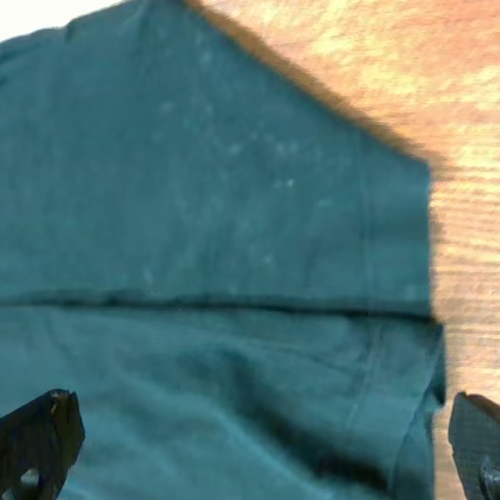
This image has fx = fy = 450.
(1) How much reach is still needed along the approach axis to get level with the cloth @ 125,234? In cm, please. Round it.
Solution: 12 cm
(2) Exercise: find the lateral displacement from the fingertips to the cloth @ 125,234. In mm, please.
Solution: 65 mm left
